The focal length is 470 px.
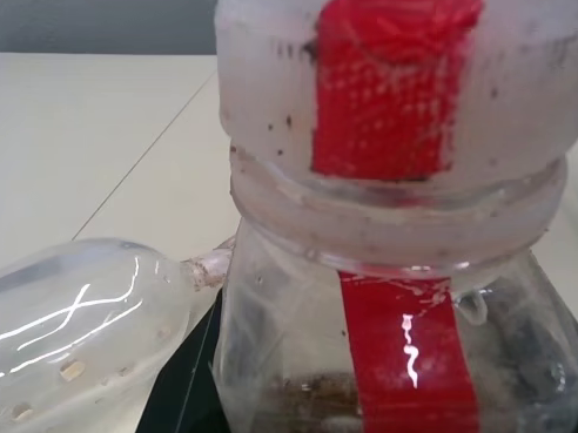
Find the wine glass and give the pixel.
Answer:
(56, 337)

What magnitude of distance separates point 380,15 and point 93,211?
295 millimetres

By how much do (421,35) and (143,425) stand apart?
0.209ft

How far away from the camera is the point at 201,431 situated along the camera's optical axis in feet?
0.196

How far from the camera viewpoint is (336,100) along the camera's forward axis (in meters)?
0.069

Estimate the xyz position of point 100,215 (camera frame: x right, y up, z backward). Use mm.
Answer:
(-126, 0, -319)

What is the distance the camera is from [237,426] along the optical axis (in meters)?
0.065

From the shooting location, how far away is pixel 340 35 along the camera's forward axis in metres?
0.067

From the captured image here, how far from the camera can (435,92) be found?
65 millimetres

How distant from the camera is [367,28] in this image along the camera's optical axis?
0.213 ft

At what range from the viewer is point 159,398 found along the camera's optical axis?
2.49 inches

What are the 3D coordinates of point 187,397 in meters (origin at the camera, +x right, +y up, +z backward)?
(-0.014, -0.025, -0.062)

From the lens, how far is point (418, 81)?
64 mm
